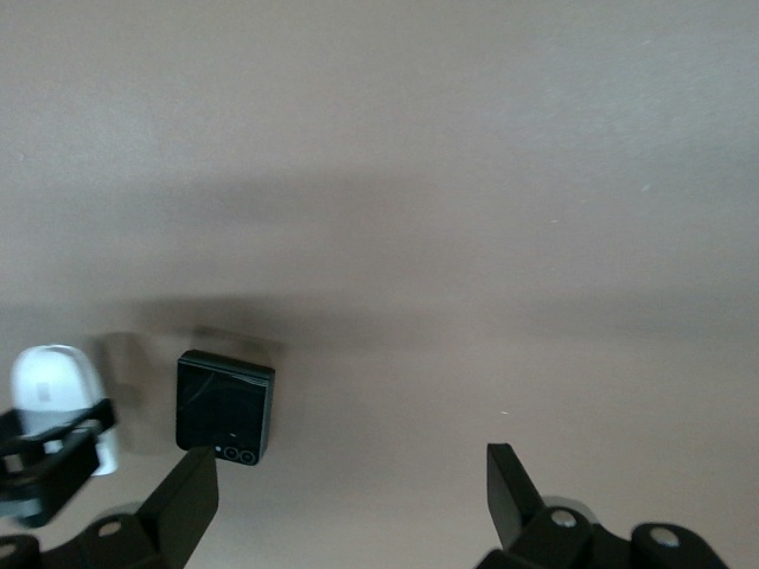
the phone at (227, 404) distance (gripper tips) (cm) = 21.6
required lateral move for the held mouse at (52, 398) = left
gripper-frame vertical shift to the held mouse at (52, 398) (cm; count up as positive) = -4.4
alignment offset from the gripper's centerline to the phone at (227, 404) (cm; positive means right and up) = (-10.6, -5.2)
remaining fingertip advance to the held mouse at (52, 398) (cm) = 17.4
